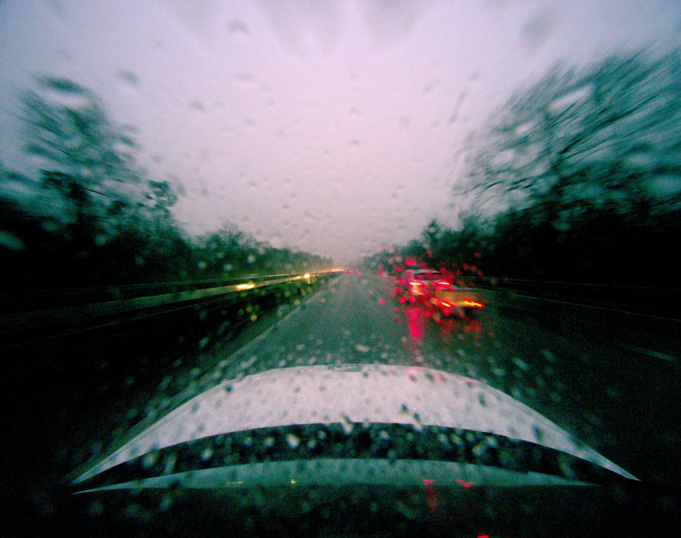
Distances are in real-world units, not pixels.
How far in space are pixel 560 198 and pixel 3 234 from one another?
53.6 meters

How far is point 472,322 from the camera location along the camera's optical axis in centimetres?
703

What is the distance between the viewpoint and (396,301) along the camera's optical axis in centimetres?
1197

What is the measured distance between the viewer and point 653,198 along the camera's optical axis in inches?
787

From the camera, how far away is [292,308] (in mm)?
10287

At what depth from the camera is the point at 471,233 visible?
716cm

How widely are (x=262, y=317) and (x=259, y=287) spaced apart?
3.80m

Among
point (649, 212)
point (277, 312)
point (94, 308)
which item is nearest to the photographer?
point (94, 308)

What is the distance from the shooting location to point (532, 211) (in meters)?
27.3

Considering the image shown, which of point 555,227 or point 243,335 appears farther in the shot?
point 555,227

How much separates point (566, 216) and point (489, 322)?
1132 inches

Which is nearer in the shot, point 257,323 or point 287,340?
point 287,340

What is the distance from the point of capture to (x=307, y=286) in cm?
1842

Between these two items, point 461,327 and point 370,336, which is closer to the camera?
point 370,336

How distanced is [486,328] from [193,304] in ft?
26.0

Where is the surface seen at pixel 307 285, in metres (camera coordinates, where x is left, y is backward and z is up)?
(2.74, -18.24, -1.29)

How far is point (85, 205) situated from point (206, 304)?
128ft

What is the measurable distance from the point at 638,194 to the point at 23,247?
171 feet

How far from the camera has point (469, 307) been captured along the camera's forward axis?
23.2 feet

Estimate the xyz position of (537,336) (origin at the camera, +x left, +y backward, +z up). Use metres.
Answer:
(-4.25, -5.63, -1.50)

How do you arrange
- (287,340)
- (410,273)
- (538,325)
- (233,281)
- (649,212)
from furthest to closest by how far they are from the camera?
(649,212)
(410,273)
(233,281)
(538,325)
(287,340)

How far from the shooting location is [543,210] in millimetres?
25390

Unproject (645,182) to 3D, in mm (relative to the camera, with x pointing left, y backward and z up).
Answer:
(-21450, -18213, 6023)
